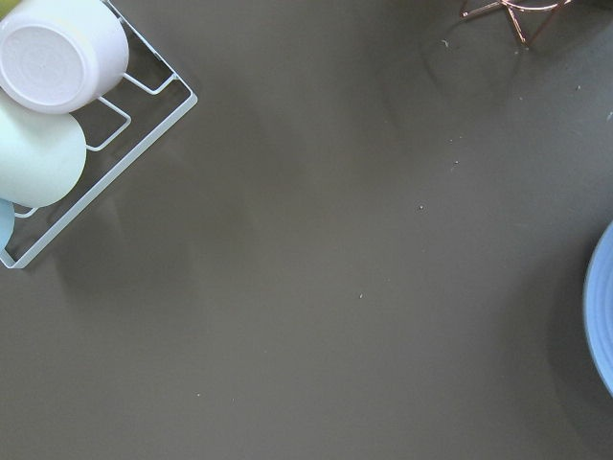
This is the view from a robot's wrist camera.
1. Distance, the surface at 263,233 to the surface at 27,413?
Around 0.267 metres
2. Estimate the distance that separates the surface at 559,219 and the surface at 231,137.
Around 0.289 metres
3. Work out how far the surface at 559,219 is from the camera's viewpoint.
Around 0.369 metres
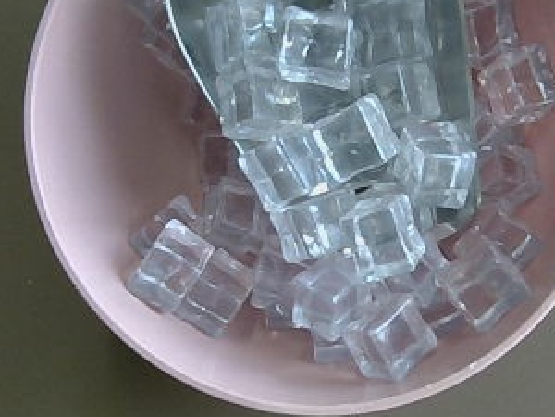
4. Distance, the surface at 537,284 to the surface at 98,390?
Around 0.205 metres
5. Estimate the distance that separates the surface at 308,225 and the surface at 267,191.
Around 0.019 metres
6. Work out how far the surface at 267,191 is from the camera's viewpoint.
Around 0.302 metres
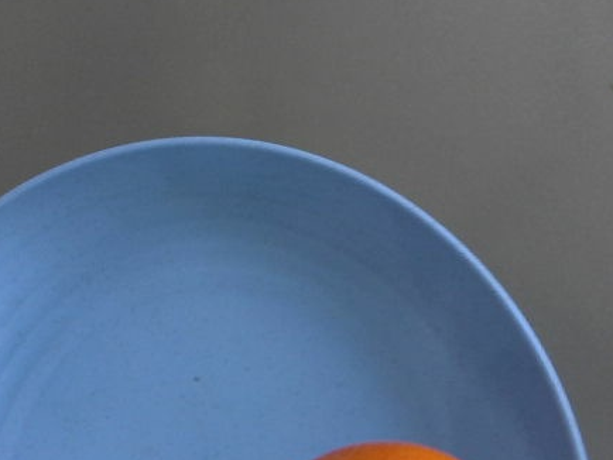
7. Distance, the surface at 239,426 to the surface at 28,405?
Around 0.072 metres
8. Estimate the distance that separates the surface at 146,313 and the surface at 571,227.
Around 0.142 metres
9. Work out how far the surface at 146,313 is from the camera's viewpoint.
Around 0.221 metres
